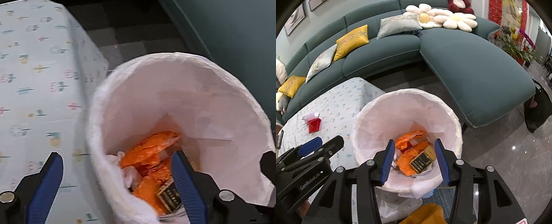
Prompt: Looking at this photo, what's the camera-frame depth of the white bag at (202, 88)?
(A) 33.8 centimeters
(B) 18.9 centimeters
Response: A

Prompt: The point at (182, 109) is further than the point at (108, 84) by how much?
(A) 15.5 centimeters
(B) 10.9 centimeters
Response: A

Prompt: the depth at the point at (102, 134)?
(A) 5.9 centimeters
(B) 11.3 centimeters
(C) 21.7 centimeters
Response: C

